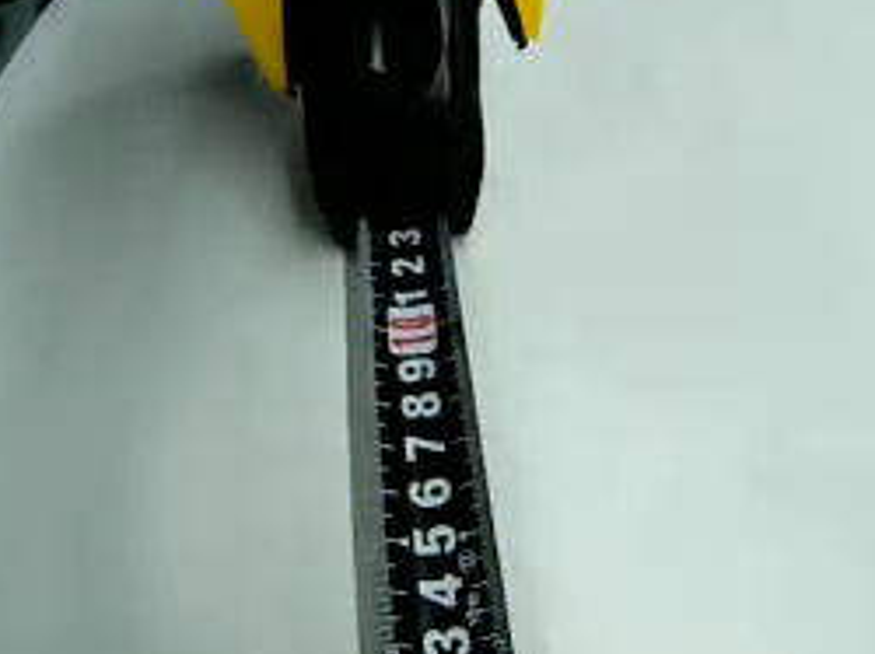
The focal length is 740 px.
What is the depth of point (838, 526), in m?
0.146
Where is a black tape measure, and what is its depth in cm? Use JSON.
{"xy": [439, 627], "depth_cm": 12.4}
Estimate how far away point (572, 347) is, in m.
0.177
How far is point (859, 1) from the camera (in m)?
0.288
